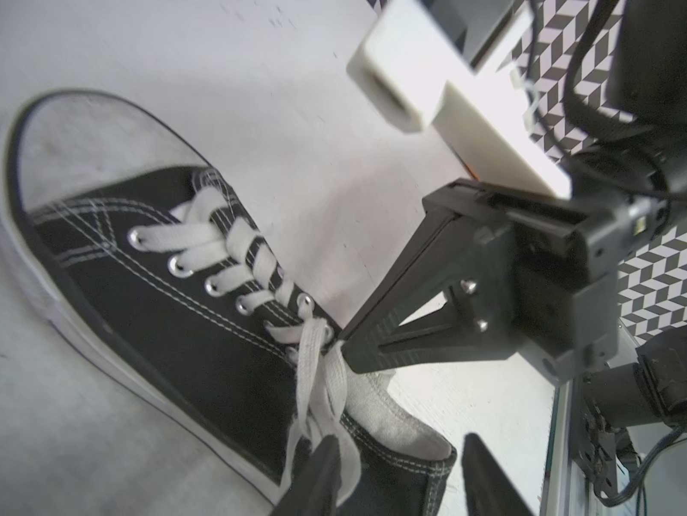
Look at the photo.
Measured at the fingertips, my distance to the sneaker at (x=152, y=303) is 0.11 meters.
